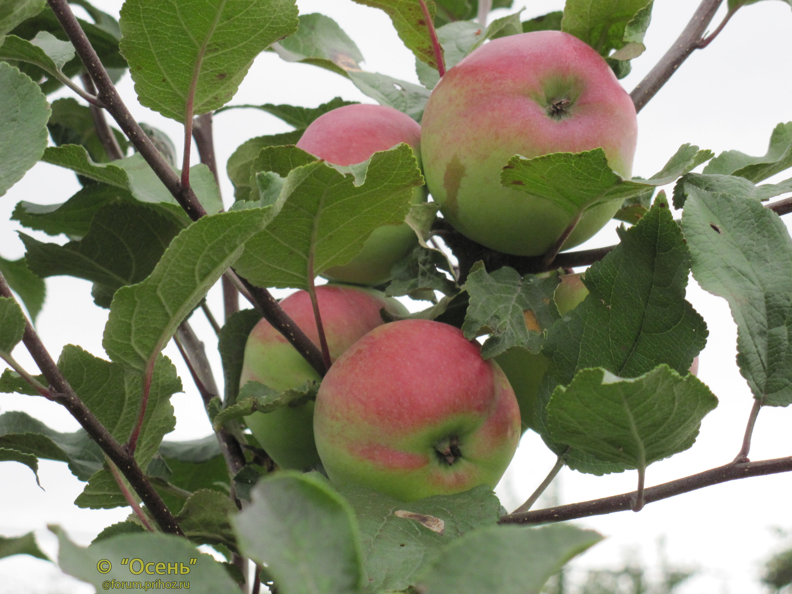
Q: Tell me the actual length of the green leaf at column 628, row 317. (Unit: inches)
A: Around 3.3 in, longest side.
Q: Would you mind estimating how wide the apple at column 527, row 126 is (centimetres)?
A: 7.7 cm
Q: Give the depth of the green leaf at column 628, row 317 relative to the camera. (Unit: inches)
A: That's 14.0 in.
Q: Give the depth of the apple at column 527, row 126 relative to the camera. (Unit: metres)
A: Roughly 0.378 m.
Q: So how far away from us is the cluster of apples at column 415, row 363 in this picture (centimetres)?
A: Roughly 36.6 cm from the viewpoint.
